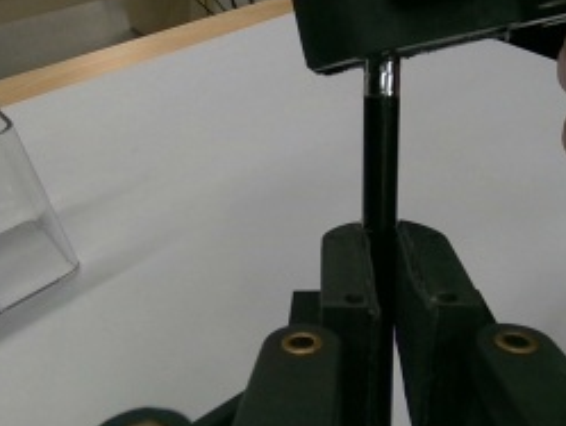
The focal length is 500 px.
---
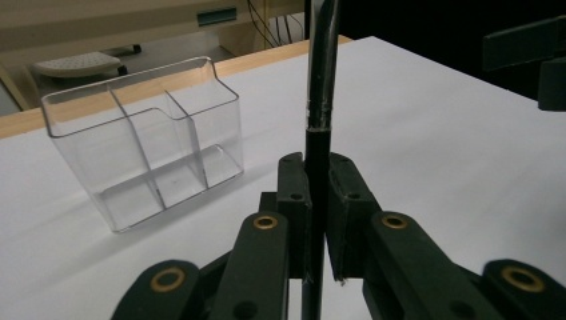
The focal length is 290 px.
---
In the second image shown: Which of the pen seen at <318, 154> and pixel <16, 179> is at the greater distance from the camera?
Pixel <16, 179>.
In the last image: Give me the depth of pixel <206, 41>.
About 84.9 inches.
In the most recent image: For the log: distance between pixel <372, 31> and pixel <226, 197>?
About 51.7 inches.
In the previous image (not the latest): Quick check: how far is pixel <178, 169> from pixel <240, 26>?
About 11.6 inches.
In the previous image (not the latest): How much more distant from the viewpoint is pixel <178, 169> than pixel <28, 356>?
About 4.0 inches.
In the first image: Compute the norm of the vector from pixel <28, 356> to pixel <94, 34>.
About 82.2 inches.
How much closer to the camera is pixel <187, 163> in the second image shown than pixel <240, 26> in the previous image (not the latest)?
12.7 inches.
